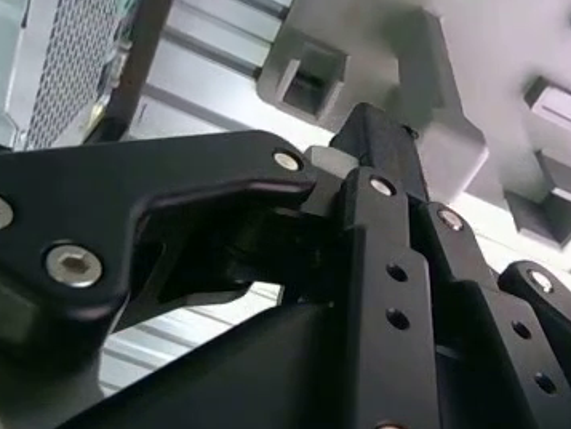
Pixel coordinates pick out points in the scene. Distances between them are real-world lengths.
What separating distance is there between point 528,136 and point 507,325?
30.0 cm

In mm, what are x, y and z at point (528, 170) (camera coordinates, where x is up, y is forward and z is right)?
(27, 381, 150)

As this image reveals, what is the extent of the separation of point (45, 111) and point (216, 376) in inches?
8.10

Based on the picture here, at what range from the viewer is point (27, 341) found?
7.2 cm

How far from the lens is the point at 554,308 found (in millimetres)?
112

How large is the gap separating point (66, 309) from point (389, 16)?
0.30m

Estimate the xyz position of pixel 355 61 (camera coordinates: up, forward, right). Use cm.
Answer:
(8.7, 35.3, 4.0)

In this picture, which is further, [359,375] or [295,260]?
[295,260]

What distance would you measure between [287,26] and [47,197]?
11.20 inches

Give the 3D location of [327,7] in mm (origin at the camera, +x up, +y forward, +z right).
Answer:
(113, 338, 23)

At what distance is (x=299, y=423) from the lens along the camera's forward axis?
0.07 meters

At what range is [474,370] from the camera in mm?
95

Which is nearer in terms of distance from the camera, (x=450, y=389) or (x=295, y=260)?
(x=450, y=389)

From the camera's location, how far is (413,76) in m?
0.29

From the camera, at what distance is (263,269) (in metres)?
0.12

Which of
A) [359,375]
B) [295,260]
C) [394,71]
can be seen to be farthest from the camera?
[394,71]

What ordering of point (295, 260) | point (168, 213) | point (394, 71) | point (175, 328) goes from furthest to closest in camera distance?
point (175, 328)
point (394, 71)
point (295, 260)
point (168, 213)

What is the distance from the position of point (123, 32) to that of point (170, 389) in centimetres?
29.0

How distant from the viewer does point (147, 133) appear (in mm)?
404

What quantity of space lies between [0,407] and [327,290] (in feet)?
0.17

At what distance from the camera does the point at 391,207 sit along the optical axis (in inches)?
4.69

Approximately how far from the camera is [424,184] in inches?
5.62
